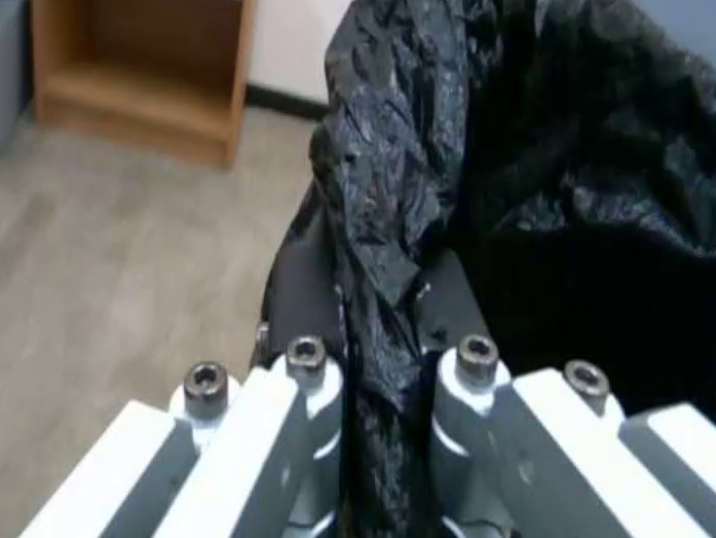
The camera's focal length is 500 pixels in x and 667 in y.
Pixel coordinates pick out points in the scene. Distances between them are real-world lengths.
Pixel (151, 65) and pixel (92, 309) are 64 cm apart.
From the viewpoint of this photo, pixel (151, 65) is 115 cm away.
The camera is separated from pixel (82, 25) by 108 cm.
A string stretched from pixel (264, 203) to pixel (700, 20) would measure 103 cm.
